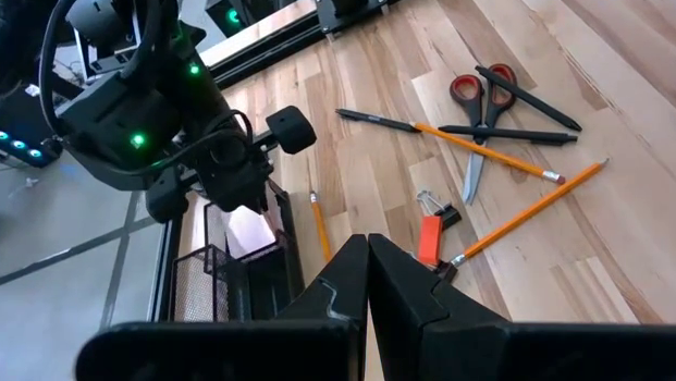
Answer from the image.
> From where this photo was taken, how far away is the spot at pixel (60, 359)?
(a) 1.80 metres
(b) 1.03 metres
(a)
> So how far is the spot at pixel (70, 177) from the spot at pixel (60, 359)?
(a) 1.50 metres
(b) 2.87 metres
(a)
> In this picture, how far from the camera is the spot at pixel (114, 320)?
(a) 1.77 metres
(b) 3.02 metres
(a)
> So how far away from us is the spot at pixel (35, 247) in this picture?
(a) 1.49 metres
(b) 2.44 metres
(b)
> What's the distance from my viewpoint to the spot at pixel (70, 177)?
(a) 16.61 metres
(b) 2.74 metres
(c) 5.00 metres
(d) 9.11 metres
(b)
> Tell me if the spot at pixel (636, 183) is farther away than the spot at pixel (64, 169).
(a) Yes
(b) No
(b)
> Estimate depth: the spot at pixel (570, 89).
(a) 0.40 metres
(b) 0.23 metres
(a)
